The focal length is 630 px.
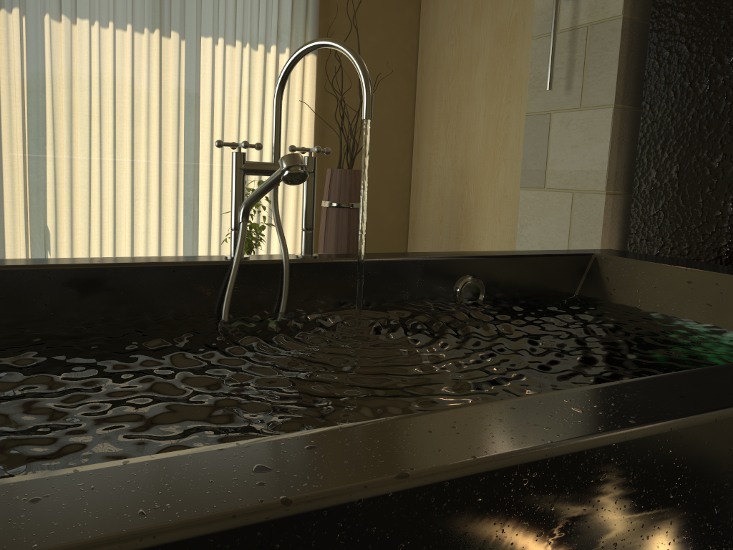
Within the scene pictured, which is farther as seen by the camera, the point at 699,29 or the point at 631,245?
the point at 631,245

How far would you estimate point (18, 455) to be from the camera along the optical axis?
65 cm

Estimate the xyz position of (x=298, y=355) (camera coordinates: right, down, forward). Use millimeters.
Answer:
(-112, 149, 1051)

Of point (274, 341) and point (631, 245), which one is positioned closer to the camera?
point (274, 341)

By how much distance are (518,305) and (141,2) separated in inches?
102

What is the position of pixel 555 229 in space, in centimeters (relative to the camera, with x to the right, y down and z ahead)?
(76, -14, 254)

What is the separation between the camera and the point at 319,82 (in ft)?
12.1

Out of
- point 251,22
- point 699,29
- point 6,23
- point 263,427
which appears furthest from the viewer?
point 251,22

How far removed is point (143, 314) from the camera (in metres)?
1.25

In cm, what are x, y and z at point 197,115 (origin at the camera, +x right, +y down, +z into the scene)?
(-89, -79, 336)

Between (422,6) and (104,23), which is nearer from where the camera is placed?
(104,23)

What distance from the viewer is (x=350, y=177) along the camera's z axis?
302 centimetres

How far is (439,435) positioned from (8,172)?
312cm

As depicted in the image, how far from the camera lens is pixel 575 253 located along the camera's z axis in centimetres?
181

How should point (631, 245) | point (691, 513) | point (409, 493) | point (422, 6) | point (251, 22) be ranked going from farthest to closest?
1. point (422, 6)
2. point (251, 22)
3. point (631, 245)
4. point (691, 513)
5. point (409, 493)

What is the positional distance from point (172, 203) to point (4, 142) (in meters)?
0.81

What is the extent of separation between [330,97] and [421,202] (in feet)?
2.80

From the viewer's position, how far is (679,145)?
2.07 m

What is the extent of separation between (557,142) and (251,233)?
1.40m

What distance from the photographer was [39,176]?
306 centimetres

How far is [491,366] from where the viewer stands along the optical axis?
1042mm

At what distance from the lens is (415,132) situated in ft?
13.2

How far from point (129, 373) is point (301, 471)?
2.00ft
